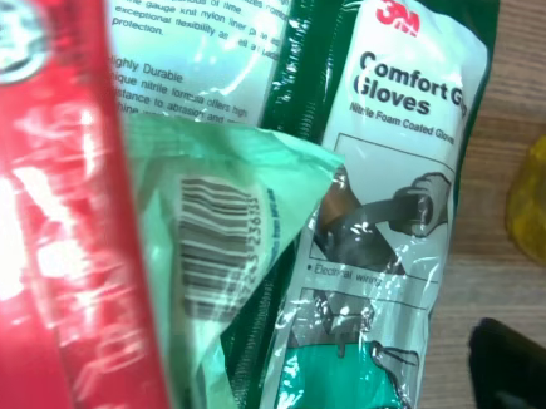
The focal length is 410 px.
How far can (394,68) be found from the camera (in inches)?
5.18

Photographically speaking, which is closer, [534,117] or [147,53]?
[147,53]

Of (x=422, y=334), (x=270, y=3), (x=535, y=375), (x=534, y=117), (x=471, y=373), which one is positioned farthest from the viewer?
(x=534, y=117)

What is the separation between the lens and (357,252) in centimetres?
13.1

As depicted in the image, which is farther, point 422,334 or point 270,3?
point 422,334

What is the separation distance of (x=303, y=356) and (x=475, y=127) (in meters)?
0.107

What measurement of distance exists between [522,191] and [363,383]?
3.73 inches

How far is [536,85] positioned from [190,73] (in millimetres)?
139

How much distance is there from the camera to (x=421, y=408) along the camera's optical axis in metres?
0.156

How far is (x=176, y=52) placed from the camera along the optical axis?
0.116m

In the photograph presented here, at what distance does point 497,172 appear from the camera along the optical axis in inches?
6.33

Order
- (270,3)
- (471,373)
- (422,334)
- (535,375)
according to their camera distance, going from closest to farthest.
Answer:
(535,375) < (471,373) < (270,3) < (422,334)

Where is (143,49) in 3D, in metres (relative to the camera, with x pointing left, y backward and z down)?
(0.037, -0.114, -0.044)

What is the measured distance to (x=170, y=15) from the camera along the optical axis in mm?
114

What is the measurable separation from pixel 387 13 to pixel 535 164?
0.082 metres

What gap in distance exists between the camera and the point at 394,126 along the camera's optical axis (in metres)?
0.132

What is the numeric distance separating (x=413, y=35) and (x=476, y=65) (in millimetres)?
28

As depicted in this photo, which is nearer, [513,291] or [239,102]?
[239,102]

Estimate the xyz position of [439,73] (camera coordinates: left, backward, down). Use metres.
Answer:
(-0.056, -0.137, -0.044)

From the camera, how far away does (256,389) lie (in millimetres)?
125

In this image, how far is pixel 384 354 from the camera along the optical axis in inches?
5.36

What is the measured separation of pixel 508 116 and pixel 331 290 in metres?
0.102

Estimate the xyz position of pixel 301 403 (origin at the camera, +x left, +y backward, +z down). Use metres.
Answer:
(-0.009, -0.130, 0.063)
